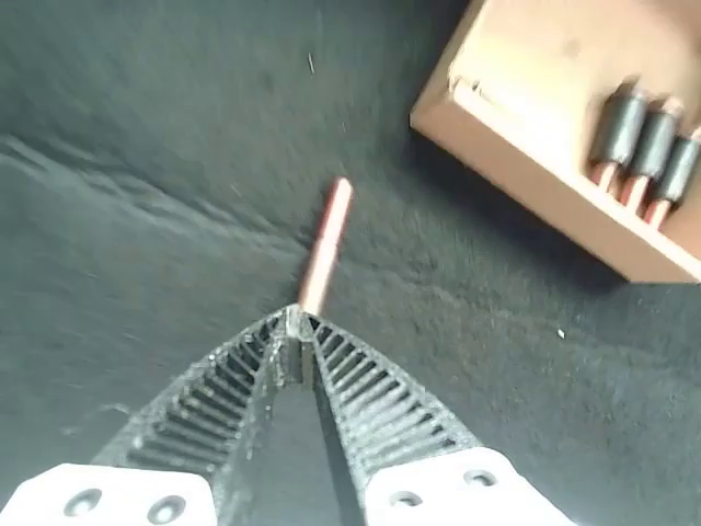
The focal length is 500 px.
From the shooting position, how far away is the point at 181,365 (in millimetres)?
180

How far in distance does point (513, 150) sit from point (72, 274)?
0.168 m

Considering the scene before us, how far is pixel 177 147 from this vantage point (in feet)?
0.610

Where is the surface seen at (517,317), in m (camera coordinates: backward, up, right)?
(-0.224, -0.028, 0.080)

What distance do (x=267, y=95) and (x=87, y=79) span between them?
6.5 centimetres

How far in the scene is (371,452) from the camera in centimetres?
8.4

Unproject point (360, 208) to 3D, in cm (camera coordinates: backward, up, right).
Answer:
(-20.5, 1.9, 0.9)

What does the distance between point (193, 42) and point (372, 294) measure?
0.395 feet

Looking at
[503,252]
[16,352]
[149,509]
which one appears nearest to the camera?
[149,509]

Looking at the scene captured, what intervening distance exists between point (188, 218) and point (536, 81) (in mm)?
167

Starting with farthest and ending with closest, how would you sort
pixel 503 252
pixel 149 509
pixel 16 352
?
pixel 503 252 → pixel 16 352 → pixel 149 509

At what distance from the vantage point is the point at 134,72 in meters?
0.184

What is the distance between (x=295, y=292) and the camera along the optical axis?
195mm

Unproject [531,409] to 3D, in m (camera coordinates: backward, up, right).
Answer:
(-0.224, -0.069, 0.086)

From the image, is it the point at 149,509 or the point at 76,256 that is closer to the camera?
the point at 149,509

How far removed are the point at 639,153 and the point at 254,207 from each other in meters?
0.189

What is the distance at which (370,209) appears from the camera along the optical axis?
206 mm

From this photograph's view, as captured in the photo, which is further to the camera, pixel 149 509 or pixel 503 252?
pixel 503 252

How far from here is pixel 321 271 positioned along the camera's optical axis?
19.5cm

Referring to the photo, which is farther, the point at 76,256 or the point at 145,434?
the point at 76,256

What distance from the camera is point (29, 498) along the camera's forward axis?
6.9 cm

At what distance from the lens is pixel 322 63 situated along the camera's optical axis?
0.206 m

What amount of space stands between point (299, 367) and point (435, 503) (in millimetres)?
55
